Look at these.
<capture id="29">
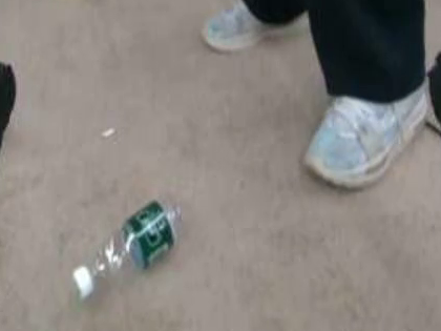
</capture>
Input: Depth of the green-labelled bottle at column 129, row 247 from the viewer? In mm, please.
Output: 766 millimeters
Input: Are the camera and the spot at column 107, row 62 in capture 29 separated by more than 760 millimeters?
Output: Yes
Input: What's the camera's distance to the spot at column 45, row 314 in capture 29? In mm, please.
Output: 731 millimeters
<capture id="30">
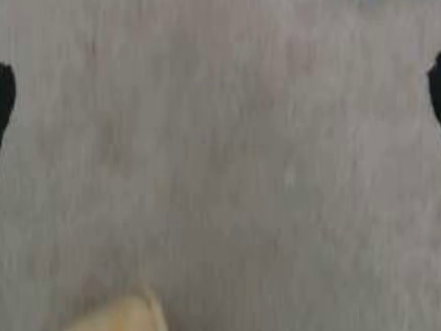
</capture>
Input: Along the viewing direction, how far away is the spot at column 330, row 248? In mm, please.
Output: 395 millimeters
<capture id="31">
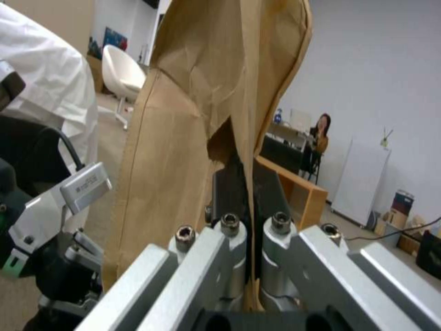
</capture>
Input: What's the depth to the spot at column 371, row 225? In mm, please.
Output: 3598 millimeters
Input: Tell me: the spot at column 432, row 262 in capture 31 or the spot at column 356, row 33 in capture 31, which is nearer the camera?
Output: The spot at column 432, row 262 in capture 31
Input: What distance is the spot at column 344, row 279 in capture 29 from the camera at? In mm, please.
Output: 771 millimeters
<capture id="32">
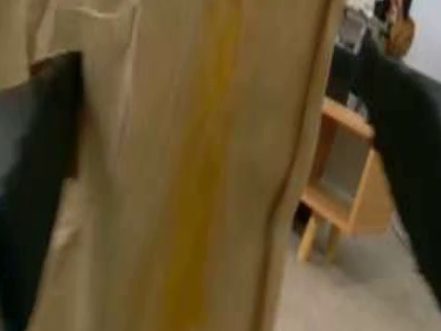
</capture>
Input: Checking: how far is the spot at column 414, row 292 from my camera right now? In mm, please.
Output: 1970 millimeters
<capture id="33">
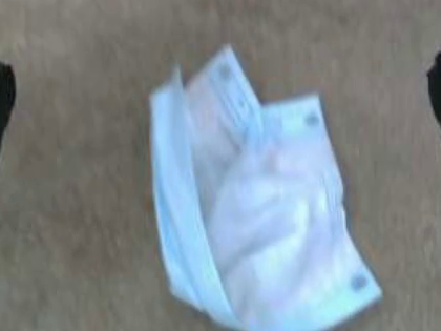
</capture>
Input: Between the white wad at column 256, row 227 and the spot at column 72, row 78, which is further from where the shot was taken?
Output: The spot at column 72, row 78
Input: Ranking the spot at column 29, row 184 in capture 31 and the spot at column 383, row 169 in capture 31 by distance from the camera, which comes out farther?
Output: The spot at column 383, row 169 in capture 31
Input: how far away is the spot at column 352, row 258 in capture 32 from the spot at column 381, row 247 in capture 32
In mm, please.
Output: 354 millimeters
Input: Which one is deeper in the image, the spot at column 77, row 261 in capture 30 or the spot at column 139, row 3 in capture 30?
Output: The spot at column 139, row 3 in capture 30
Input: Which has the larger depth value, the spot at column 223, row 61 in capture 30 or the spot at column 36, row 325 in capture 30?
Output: The spot at column 223, row 61 in capture 30
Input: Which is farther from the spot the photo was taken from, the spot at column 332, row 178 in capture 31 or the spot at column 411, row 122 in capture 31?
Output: The spot at column 332, row 178 in capture 31
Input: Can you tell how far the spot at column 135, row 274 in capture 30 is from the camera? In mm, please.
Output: 379 millimeters
